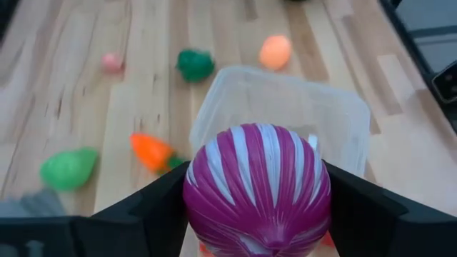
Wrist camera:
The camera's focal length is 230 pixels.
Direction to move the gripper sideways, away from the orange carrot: right.
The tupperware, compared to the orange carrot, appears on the right side in the image.
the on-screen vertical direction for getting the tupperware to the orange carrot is down
